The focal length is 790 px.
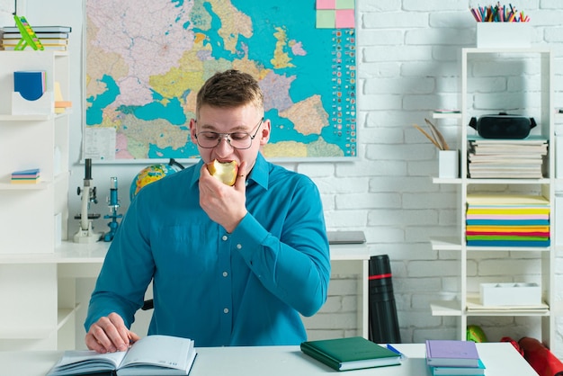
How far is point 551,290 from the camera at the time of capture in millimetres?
3416

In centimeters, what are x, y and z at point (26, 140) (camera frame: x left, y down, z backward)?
(102, -19, -316)

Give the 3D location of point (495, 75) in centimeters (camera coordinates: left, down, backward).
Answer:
(-98, -52, -363)

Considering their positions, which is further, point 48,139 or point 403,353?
point 48,139

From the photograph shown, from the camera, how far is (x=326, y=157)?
3.65m

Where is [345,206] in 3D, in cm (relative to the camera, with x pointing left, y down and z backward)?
(-30, 9, -370)

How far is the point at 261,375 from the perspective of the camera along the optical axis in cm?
164

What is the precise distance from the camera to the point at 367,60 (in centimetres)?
365

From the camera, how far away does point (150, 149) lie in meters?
3.62

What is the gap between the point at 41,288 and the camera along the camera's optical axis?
3.21 m

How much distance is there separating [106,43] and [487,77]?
1.74 m

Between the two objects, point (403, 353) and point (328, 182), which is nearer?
point (403, 353)

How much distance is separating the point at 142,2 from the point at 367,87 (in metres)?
1.10

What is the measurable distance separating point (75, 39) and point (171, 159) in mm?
705

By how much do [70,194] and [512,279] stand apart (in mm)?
2103

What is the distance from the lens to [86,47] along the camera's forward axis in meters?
3.59

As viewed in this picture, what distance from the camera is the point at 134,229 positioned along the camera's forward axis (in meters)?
2.01

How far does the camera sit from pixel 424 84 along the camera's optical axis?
365 cm

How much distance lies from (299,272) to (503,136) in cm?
187

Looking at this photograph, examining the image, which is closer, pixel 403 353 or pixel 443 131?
pixel 403 353

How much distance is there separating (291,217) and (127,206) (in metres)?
1.82
